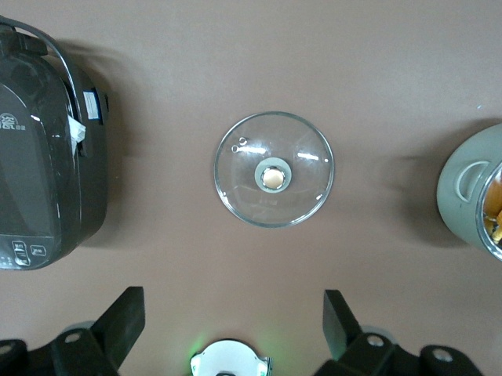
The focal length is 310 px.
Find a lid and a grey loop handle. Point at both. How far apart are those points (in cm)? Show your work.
Lid: pixel (274, 164), depth ≈ 57.0 cm
Grey loop handle: pixel (72, 74), depth ≈ 46.0 cm
Gap across the image ≈ 34.1 cm
Depth gap = 57.0 − 46.0 = 11.0 cm
Total distance = √(gap across the image² + depth gap²) = √(34.1² + 11.0²) = 35.8 cm
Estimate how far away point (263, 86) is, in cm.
57.8
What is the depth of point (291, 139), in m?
0.602
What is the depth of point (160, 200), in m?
0.644
